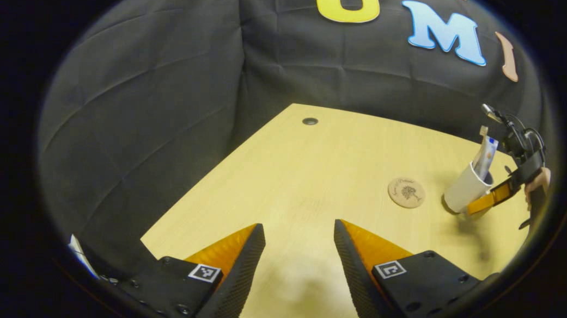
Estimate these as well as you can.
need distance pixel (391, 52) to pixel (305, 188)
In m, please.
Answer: 0.773 meters.
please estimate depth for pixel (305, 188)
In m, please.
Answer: 0.383 meters.
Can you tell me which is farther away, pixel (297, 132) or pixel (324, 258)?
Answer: Pixel (297, 132).
